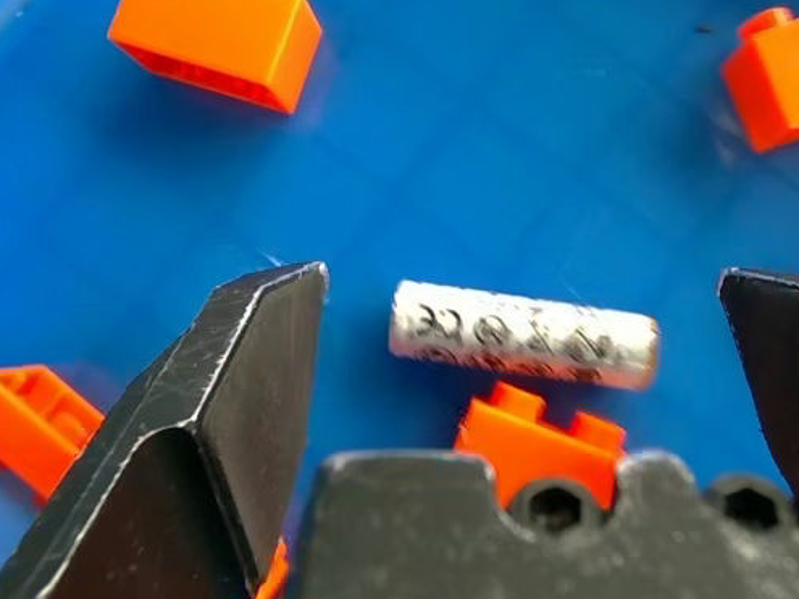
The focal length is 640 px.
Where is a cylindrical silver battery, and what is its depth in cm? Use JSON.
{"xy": [504, 333], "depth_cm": 12.7}
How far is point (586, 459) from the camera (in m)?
0.116
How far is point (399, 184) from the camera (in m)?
0.148
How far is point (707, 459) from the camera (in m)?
0.139
